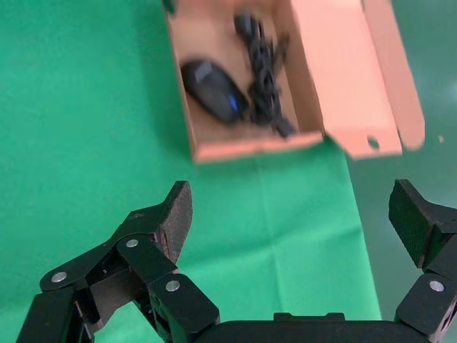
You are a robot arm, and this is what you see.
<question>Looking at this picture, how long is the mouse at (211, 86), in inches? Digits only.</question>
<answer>4.0</answer>
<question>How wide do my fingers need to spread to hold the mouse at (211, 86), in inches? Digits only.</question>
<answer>2.3</answer>
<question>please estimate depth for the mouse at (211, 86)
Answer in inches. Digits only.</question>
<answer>16.4</answer>
